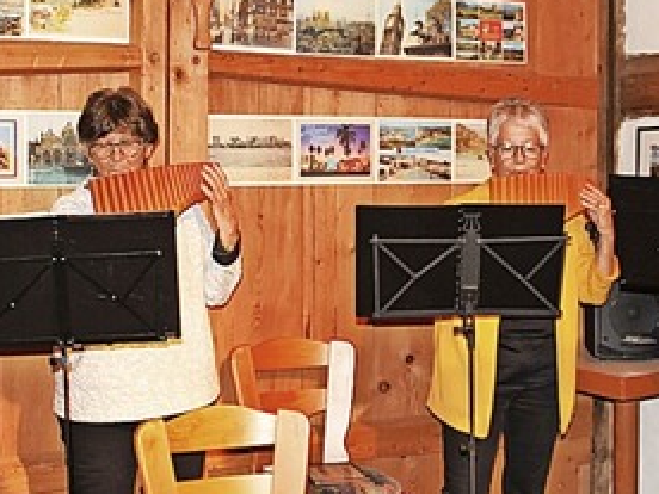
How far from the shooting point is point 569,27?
212 inches

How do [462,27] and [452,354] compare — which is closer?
[452,354]

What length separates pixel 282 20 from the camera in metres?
4.79

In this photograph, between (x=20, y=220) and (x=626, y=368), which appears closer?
(x=20, y=220)

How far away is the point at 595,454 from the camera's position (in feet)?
18.2

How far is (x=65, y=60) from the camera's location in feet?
14.4

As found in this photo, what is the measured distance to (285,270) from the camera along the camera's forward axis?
4885 millimetres

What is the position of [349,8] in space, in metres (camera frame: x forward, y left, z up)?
(4.93, -0.08, 0.92)

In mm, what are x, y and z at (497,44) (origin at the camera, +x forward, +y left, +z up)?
(5217, -689, 831)

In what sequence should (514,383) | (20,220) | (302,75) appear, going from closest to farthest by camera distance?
1. (20,220)
2. (514,383)
3. (302,75)

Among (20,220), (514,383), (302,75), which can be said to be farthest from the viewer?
(302,75)

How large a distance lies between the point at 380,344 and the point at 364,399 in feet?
0.75

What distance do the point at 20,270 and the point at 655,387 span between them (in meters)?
2.44

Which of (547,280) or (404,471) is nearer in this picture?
(547,280)

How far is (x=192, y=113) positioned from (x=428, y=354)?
141cm

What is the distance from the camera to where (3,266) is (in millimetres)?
3257

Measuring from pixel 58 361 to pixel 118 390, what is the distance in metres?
0.23

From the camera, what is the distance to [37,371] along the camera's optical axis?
452 cm

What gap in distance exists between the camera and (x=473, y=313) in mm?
3722

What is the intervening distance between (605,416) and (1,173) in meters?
2.74

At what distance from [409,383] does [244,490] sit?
7.24 ft

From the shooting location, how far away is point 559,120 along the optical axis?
5371mm

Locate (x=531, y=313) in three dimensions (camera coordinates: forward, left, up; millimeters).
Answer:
(3740, -594, -197)
